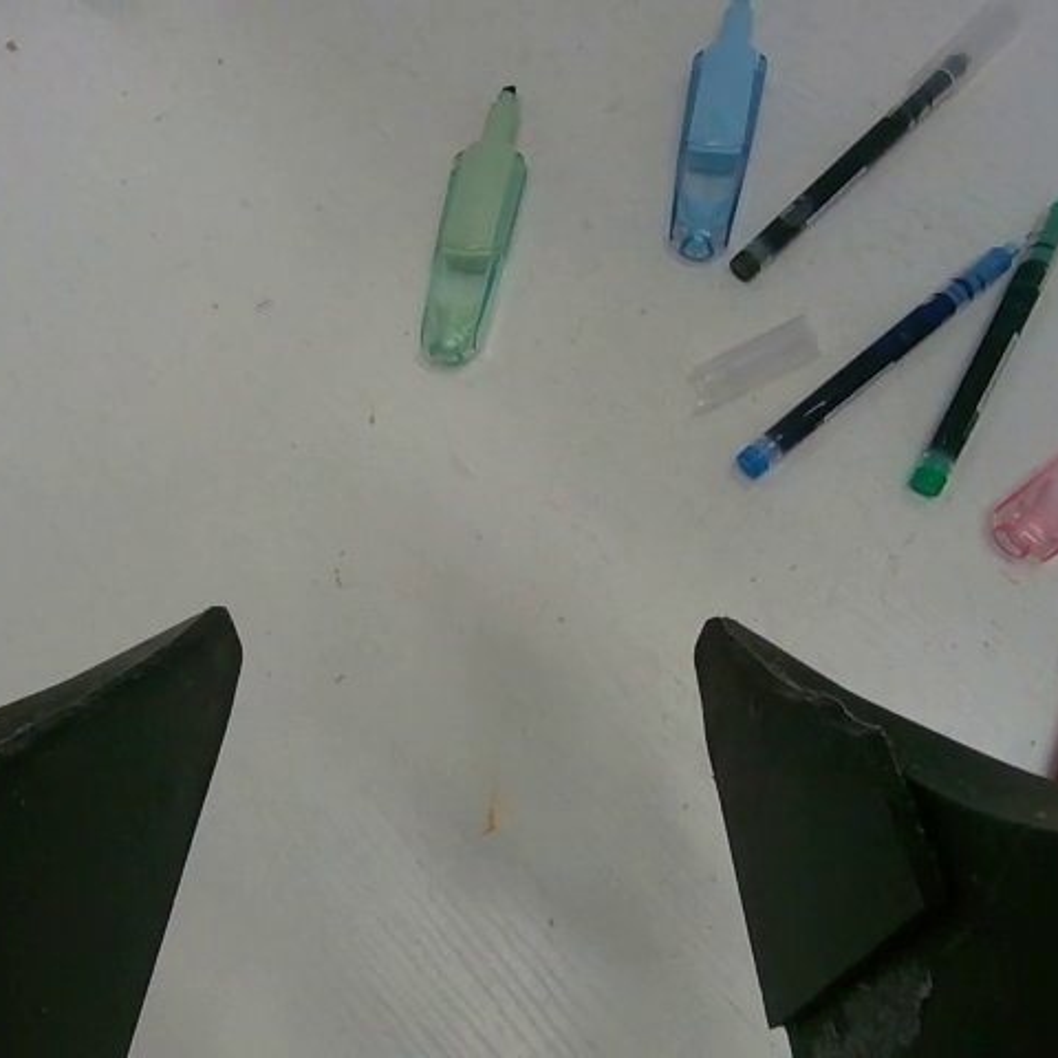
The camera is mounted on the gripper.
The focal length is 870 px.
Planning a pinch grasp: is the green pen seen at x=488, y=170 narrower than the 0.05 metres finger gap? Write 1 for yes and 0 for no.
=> 1
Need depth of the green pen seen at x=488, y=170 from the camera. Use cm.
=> 30.8
